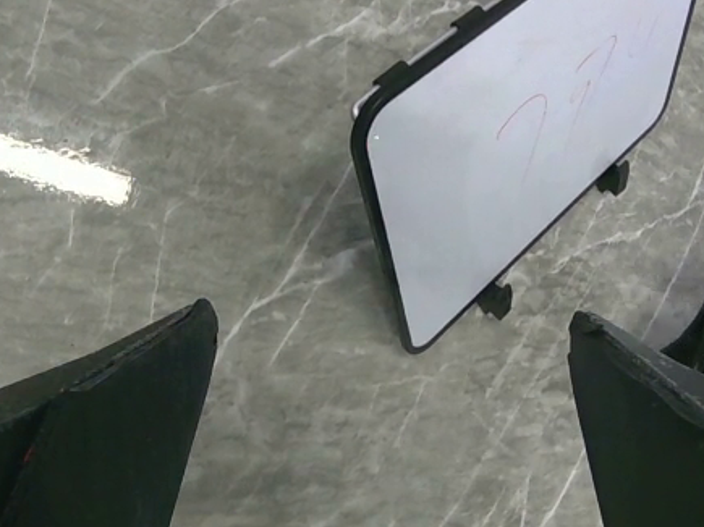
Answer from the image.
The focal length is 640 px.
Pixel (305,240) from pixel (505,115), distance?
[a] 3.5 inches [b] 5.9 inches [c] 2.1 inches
[b]

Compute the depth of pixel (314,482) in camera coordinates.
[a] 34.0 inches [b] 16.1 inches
[b]

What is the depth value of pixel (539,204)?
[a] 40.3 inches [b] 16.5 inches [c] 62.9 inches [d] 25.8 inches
[b]

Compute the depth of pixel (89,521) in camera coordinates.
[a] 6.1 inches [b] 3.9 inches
[b]

